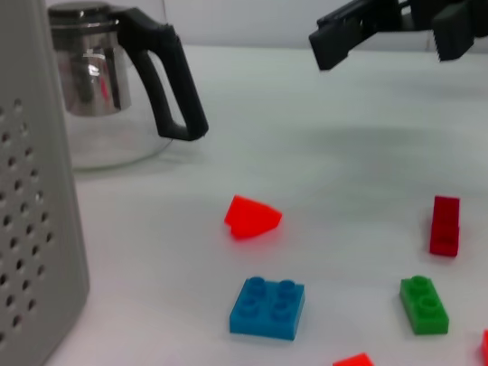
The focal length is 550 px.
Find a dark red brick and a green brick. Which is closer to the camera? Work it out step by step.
Dark red brick: pixel (445, 224), depth ≈ 33.2 cm
Green brick: pixel (424, 304), depth ≈ 26.8 cm
Comparison: 26.8 < 33.2
Closer to the camera: green brick
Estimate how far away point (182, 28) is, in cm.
85.3
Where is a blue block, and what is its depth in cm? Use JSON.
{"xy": [267, 307], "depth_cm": 26.9}
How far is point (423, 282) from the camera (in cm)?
28.0
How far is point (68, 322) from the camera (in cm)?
25.9
